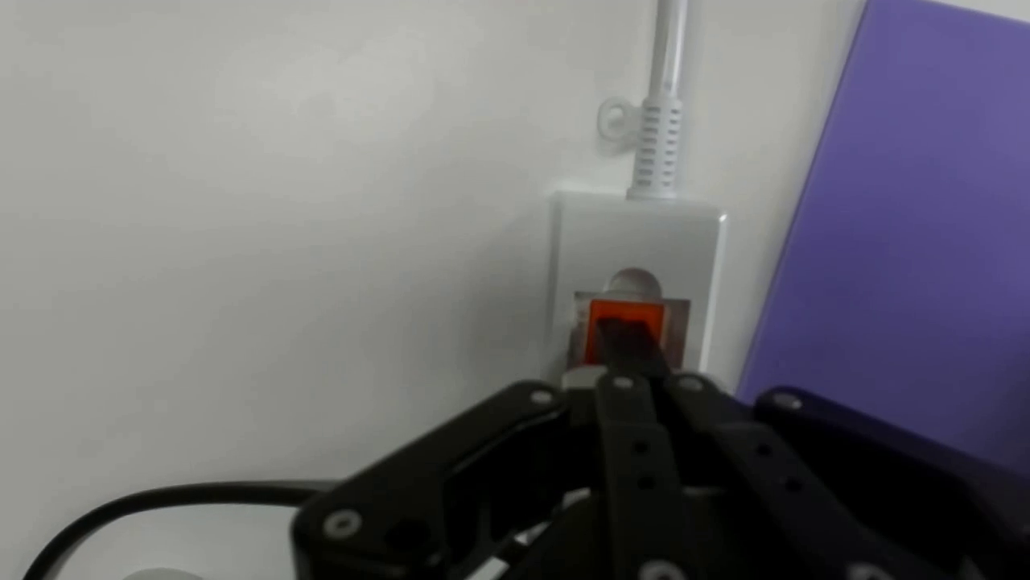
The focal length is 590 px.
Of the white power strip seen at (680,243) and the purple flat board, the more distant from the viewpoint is the purple flat board.
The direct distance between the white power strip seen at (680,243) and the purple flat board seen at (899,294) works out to 9.6 cm.
